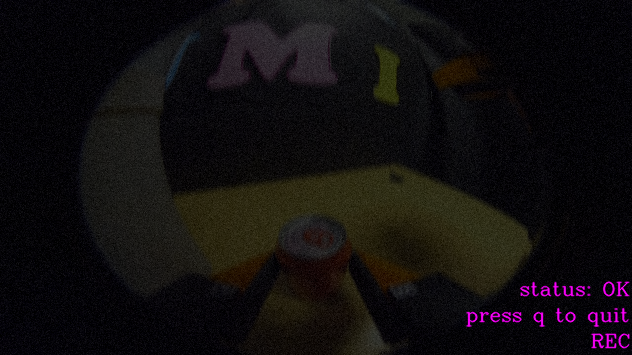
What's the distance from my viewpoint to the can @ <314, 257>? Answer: 9.7 cm
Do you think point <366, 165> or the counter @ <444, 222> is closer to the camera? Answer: The counter @ <444, 222>
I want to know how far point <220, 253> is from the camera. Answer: 20.4 cm
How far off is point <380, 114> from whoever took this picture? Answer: 47.7 cm
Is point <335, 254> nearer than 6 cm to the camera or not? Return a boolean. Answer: False
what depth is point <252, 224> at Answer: 28.9 cm
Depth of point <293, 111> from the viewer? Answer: 38.1 cm
